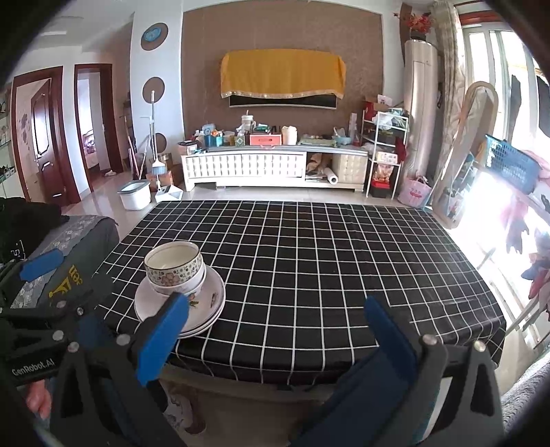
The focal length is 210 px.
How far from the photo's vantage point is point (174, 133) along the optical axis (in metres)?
1.939

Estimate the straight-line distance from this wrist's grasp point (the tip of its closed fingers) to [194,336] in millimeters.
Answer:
286

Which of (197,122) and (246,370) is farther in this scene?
(197,122)

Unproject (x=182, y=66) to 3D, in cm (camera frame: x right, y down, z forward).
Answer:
(-98.8, -177.2, 153.1)

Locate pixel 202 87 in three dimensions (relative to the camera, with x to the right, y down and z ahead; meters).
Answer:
(-0.749, -1.501, 1.691)

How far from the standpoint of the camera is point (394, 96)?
5.225 feet

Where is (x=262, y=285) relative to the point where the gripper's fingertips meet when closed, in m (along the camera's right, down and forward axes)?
(-0.028, 0.074, 0.309)

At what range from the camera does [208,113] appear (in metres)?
1.851

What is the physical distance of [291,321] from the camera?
1.199ft

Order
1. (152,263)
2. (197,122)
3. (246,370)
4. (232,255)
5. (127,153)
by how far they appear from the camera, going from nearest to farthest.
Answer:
(246,370), (152,263), (232,255), (197,122), (127,153)

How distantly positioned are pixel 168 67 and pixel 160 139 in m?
0.860

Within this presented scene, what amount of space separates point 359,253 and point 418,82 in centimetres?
195.9

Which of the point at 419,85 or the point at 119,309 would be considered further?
the point at 419,85

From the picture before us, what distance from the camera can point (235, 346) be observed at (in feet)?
1.043

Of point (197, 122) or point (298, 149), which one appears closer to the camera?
point (298, 149)

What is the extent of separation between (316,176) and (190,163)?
1.200m

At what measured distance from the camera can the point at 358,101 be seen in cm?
170.0

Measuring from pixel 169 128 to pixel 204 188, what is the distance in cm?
85.5

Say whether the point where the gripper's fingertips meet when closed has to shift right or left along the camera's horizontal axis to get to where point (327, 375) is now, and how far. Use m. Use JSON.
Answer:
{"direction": "right", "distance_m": 0.090}

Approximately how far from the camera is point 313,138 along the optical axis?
1.744 metres

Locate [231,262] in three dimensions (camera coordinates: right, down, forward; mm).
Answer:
(-104, 70, 495)

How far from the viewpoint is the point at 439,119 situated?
135.3 cm

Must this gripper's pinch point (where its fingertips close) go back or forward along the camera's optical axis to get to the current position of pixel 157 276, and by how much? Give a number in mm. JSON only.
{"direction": "forward", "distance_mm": 160}

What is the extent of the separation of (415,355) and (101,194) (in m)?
3.265

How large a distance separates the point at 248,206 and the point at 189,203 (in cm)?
23.5

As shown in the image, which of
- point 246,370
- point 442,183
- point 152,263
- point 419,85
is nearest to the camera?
point 246,370

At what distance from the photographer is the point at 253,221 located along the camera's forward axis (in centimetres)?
65.1
